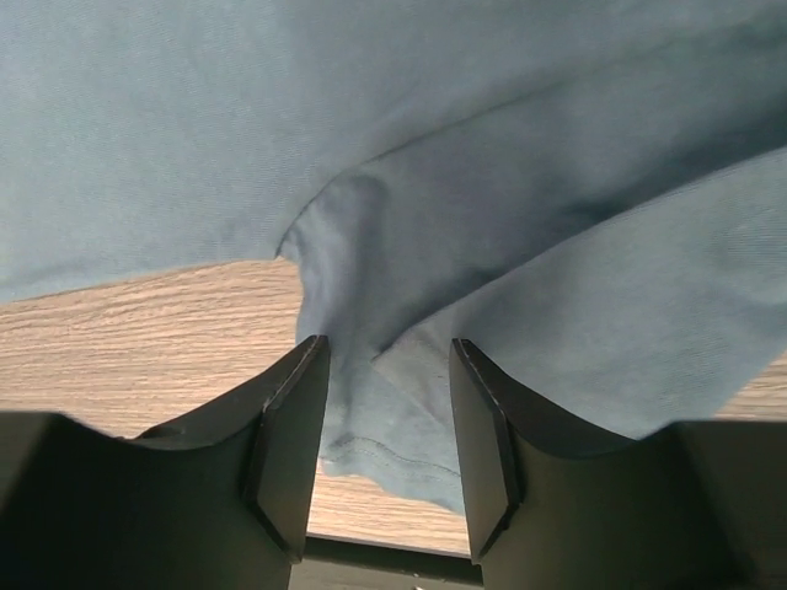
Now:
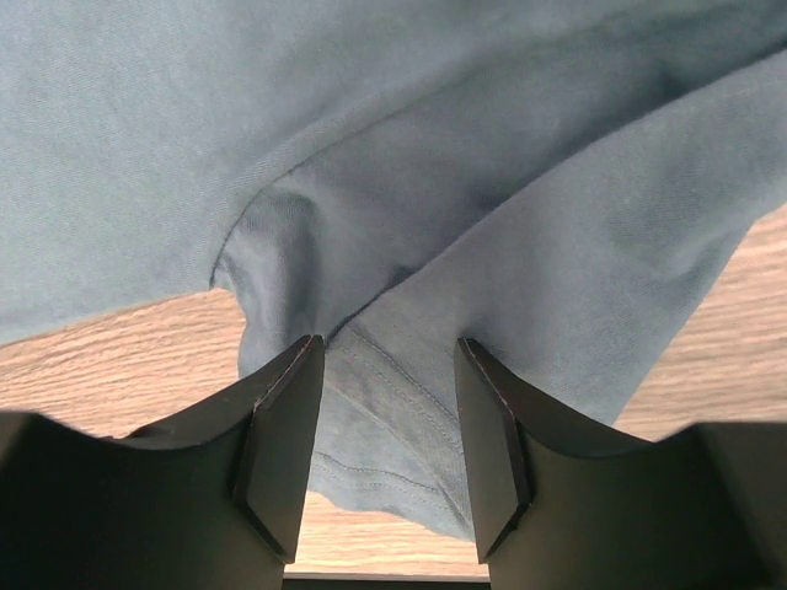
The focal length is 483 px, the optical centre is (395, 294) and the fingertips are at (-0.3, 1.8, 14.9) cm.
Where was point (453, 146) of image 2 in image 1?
[559, 145]
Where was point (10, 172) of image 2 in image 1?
[85, 122]
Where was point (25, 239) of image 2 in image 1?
[94, 190]
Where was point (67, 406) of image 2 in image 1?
[123, 355]
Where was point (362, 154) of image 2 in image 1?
[460, 144]
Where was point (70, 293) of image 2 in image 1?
[135, 247]
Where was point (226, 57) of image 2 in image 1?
[318, 17]
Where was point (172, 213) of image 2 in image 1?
[246, 177]
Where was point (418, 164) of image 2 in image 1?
[520, 160]
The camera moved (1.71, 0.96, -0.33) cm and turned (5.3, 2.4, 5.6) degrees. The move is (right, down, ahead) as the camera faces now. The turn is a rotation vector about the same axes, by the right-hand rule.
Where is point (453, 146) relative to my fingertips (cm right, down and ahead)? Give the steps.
Same point in image 1: (559, 145)
Lens distortion: small
Without the rotation = (559, 145) rotated by (-5.3, -2.4, -5.6) degrees = (520, 181)
Disparity in x = 520 - 453 = 67 px
Pixels from centre = 520 - 395 = 125 px
Depth = (focal length × move right - pixels from centre × move ahead) / disparity = (483 × 1.71 - 125 × (-0.33)) / 67 = (825.93 - (-41.25)) / 67 = 867.18 / 67 = 12.9 cm
Right of the camera = (x - centre x) × depth / focal length = (453 - 395) × 12.9 / 483 = 1.5 cm
Down from the camera = (y - centre y) × depth / focal length = (146 - 294) × 12.9 / 483 = -4.0 cm
Offset = (right, down, depth) - fingertips = (1.5, -4.0, 12.9) - (-0.3, 1.8, 14.9) = (1.8, -5.8, -2.0) cm
Between the fingers? no
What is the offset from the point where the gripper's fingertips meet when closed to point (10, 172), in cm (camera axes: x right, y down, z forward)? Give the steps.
Same point in image 1: (85, 122)
Lens distortion: small
Without the rotation = (85, 122) rotated by (-5.3, -2.4, -5.6) degrees = (51, 198)
Disparity in x = 51 - 10 = 41 px
Pixels from centre = 51 - 395 = -344 px
Depth = (focal length × move right - pixels from centre × move ahead) / disparity = (483 × 1.71 - (-344) × (-0.33)) / 41 = (825.93 - 113.52) / 41 = 712.41 / 41 = 17.4 cm
Right of the camera ≈ -14.1 cm
Down from the camera ≈ -4.4 cm
Offset = (right, down, depth) - fingertips = (-14.1, -4.4, 17.4) - (-0.3, 1.8, 14.9) = (-13.8, -6.2, 2.5) cm
Between the fingers? no
